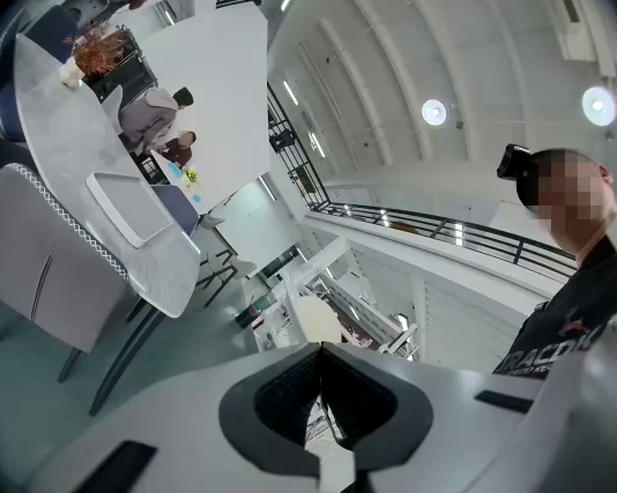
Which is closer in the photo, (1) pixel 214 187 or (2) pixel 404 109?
(1) pixel 214 187

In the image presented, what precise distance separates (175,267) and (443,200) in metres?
5.277

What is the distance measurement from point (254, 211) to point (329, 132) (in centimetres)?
432.8

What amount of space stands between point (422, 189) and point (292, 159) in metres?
3.801

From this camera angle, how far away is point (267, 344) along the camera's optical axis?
2682 mm

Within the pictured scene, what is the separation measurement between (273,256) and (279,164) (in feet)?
9.262

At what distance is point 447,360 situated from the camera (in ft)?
8.974

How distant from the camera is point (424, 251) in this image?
2077 mm

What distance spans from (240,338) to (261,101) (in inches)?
166.68

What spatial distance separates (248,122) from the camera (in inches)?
112.89

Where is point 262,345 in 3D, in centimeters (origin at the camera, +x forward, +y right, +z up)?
(265.2, -78.4, -166.6)

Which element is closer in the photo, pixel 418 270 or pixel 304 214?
pixel 418 270

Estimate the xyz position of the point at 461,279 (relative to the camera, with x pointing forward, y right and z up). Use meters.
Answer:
(1.487, 1.650, -0.345)

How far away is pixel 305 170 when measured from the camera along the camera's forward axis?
201.76 inches

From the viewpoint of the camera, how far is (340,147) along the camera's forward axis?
20.828 ft

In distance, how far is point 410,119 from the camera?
3.817 m

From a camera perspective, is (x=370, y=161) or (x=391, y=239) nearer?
(x=391, y=239)

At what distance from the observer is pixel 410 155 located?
14.770ft

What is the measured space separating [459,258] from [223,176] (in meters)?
3.813

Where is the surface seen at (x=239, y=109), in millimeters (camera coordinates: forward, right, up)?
(2696, -1286, 2551)

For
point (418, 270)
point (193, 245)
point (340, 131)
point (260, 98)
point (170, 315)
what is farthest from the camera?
point (340, 131)

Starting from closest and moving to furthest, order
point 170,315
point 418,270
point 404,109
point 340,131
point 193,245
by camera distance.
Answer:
1. point 170,315
2. point 193,245
3. point 418,270
4. point 404,109
5. point 340,131

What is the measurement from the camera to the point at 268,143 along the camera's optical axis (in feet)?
10.497
